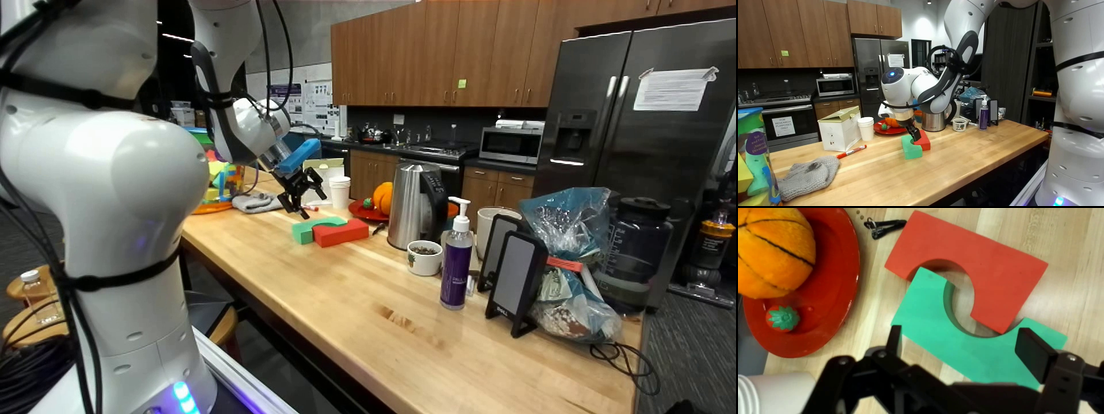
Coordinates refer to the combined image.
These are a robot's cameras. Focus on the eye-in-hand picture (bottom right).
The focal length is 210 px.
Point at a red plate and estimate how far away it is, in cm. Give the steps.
Pixel: (824, 331)
Opposite edges: (767, 350), (850, 219)
Span in pixels = sqrt((850 - 767)^2 + (350 - 219)^2) = 155 px
Physical span: about 24.4 cm
Depth = focal length * physical span / span in pixels = 210 * 24.4 / 155 = 33.1 cm
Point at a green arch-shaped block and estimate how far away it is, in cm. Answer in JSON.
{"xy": [935, 325], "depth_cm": 21.3}
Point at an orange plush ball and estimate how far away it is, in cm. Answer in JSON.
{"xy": [775, 250], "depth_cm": 26.0}
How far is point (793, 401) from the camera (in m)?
0.278
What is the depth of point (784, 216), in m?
0.269
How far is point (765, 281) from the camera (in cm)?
27.2
